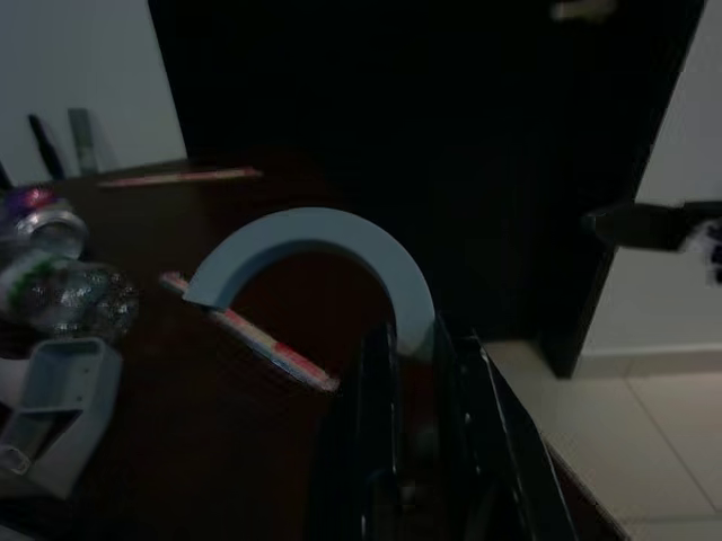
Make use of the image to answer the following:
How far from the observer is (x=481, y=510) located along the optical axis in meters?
0.07

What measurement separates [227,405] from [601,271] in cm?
96.5

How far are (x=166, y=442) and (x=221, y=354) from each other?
0.07 meters

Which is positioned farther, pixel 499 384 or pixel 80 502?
pixel 80 502

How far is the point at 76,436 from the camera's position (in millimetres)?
246

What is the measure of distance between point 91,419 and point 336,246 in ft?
0.74

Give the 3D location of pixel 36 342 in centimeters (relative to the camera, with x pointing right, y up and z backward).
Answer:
(-22.9, -4.9, -31.5)

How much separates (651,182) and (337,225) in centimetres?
100.3

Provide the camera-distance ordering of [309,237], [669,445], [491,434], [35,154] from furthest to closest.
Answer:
[669,445]
[35,154]
[309,237]
[491,434]

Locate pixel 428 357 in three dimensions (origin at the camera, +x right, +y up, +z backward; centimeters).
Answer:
(1.4, -1.9, -10.2)

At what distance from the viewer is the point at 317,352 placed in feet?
1.06

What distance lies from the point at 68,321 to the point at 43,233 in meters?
0.14

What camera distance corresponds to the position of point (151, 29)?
71.5cm

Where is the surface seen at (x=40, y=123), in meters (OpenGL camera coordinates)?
(-0.545, 0.247, -0.756)

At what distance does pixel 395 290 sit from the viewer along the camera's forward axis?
0.349ft

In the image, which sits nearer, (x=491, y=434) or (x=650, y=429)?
(x=491, y=434)

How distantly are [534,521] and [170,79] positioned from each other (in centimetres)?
89.1

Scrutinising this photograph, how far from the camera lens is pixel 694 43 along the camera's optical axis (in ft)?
2.53

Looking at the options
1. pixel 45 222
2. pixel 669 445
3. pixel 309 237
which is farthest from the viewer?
pixel 669 445

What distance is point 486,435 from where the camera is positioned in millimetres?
70

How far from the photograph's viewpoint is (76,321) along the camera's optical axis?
0.33m

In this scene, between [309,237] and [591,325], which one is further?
[591,325]

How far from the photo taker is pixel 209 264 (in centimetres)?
11.1
